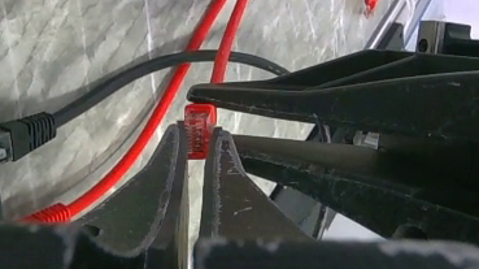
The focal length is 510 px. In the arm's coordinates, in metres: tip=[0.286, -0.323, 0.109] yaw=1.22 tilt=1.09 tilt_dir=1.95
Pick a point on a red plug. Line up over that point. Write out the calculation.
Red plug: pixel (201, 116)
Where the gripper would land: (17, 89)
Offset right in the picture ≈ 0.006 m
Offset up in the picture ≈ 0.005 m, after correcting for the viewing angle (in raw pixels, the point is below the landing spot)
Picture right, in the arm's axes = (cos(yaw), sin(yaw)) = (cos(1.22), sin(1.22)) = (0.344, 0.939)
Picture up, in the arm's axes = (-sin(yaw), cos(yaw)) = (-0.939, 0.344)
Move = offset right · picture right + offset up · picture up = 0.006 · (0.344, 0.939) + 0.005 · (-0.939, 0.344) = (-0.003, 0.007) m
New position = tip + move = (0.286, -0.323) + (-0.003, 0.007) = (0.283, -0.316) m
Distance to move = √((-0.003)² + 0.007²) = 0.008 m
Lined up already (within 0.02 m)? 0.008 < 0.02, so yes
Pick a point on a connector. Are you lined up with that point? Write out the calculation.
Connector: pixel (16, 138)
Where the gripper would land: (17, 89)
Offset right in the picture ≈ -0.011 m
Offset up in the picture ≈ -0.014 m
Picture right, in the arm's axes = (cos(yaw), sin(yaw)) = (cos(1.22), sin(1.22)) = (0.344, 0.939)
Picture up, in the arm's axes = (-sin(yaw), cos(yaw)) = (-0.939, 0.344)
Move = offset right · picture right + offset up · picture up = -0.011 · (0.344, 0.939) + (-0.014) · (-0.939, 0.344) = (0.009, -0.015) m
New position = tip + move = (0.286, -0.323) + (0.009, -0.015) = (0.295, -0.338) m
Distance to move = √(0.009² + (-0.015)²) = 0.017 m
Lined up (within 0.02 m)? 0.017 < 0.02, so yes
